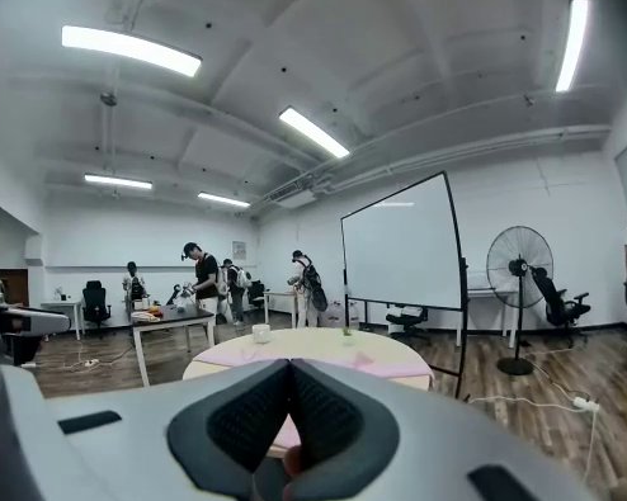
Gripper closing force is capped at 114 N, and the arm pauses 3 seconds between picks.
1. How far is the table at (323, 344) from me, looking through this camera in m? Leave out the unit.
0.93
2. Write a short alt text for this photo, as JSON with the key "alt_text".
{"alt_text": "Wide-angle view from a gripper of a white-walled room with a round table, a whiteboard and several people working in the background"}
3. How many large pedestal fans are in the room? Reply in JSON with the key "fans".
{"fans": 1}
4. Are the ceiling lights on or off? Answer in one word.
On
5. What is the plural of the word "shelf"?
The plural of "shelf" is "shelves".
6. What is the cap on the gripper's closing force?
The gripper's closing force is capped at 114 N.
